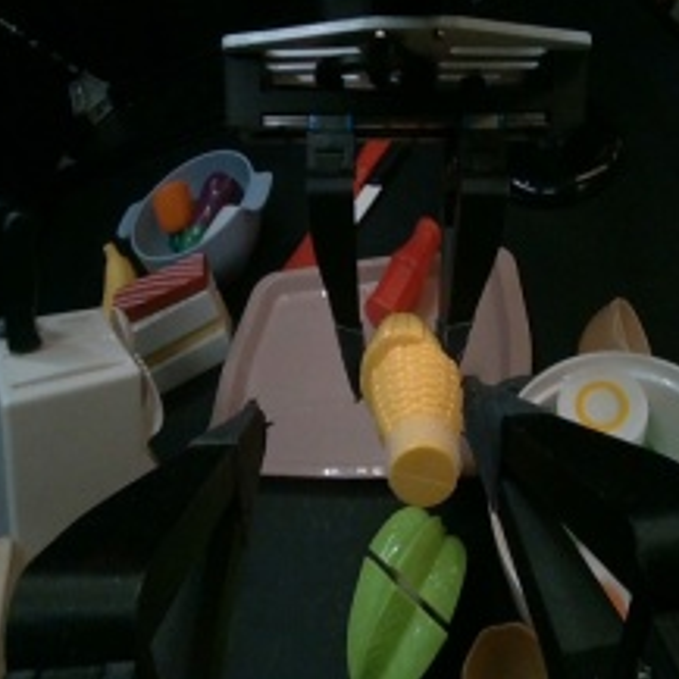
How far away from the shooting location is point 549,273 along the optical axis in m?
0.285

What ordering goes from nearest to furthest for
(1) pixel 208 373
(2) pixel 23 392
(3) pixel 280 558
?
(2) pixel 23 392 < (3) pixel 280 558 < (1) pixel 208 373

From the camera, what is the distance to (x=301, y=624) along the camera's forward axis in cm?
23.1

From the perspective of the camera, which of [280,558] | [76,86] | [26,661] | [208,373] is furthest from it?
[76,86]

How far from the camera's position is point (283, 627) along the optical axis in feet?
0.765

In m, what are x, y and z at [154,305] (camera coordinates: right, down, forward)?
(-0.108, -0.015, 0.289)

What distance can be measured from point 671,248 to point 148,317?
302mm

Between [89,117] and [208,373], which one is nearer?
[208,373]

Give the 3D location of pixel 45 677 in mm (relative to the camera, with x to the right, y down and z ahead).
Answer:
(-42, 36, 70)

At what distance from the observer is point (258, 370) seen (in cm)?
31.0

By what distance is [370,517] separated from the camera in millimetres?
247

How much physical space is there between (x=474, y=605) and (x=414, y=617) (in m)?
0.036

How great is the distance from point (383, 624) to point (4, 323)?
183 mm

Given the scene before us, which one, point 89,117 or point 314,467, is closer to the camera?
point 314,467

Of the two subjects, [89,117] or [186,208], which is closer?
[186,208]

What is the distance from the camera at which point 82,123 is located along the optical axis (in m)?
0.499

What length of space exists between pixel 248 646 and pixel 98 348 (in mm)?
124

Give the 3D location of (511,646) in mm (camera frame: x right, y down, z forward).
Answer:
(66, 88, 185)

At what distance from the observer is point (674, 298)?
0.828 ft

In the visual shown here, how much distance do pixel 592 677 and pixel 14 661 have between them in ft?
0.342

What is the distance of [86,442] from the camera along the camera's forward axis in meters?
0.212

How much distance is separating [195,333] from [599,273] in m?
0.240

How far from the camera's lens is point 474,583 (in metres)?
0.218
